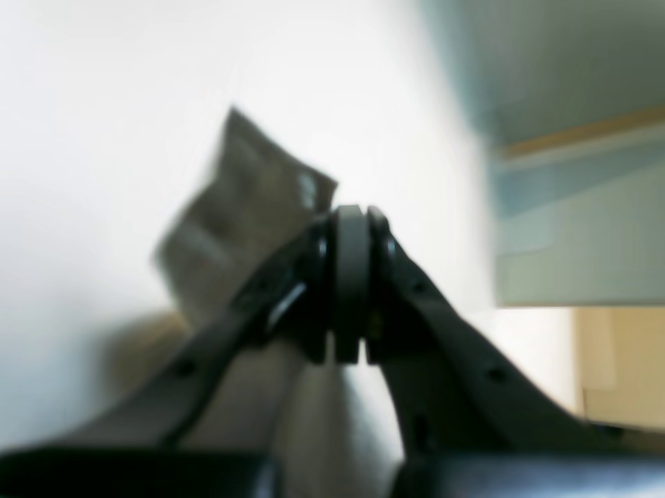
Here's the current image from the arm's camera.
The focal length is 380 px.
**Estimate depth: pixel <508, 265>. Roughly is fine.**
about 70 cm

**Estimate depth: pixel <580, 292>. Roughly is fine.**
about 62 cm

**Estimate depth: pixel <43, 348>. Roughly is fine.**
about 17 cm

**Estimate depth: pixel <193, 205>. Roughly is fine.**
about 23 cm

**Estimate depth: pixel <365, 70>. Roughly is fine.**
about 38 cm

